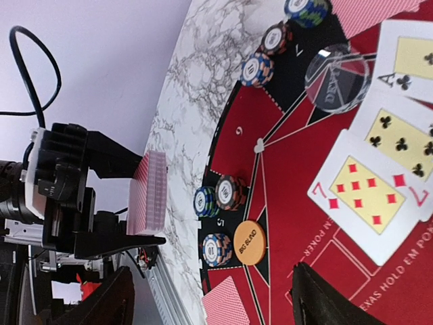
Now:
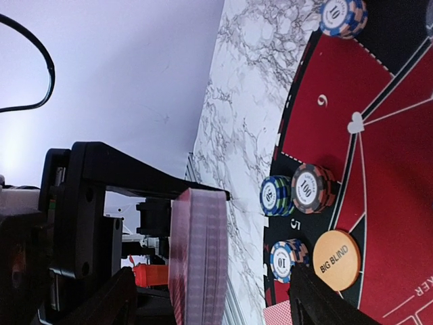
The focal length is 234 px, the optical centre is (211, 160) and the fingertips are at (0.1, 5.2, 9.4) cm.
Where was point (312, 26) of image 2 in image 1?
[238, 76]
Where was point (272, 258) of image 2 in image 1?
[204, 249]
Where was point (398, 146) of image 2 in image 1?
[285, 159]
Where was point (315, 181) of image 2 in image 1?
[230, 186]
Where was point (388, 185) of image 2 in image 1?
[279, 185]
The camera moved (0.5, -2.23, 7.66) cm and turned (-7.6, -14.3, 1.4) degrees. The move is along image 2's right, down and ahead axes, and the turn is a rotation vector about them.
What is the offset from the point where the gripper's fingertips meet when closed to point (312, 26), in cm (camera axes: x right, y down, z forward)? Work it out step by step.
Match in image 1: (238, 76)
Lens distortion: too large to triangulate
Depth by eye ≈ 18.9 cm
Right of the camera ≈ 9.9 cm
Down from the camera ≈ -13.1 cm
From the fingertips = (right, down, depth) − fingertips = (9.9, -13.1, 18.9) − (0.1, 5.2, 9.4) = (9.8, -18.3, 9.5) cm
Would the fingertips close on that exact spot? no
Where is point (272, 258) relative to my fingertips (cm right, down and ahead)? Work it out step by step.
Match in image 1: (204, 249)
Lens distortion: too large to triangulate
Depth by eye ≈ 20.9 cm
Right of the camera ≈ 6.0 cm
Down from the camera ≈ 9.5 cm
From the fingertips = (right, down, depth) − fingertips = (6.0, 9.5, 20.9) − (0.1, 5.2, 9.4) = (5.9, 4.3, 11.5) cm
Would the fingertips close on that exact spot? no
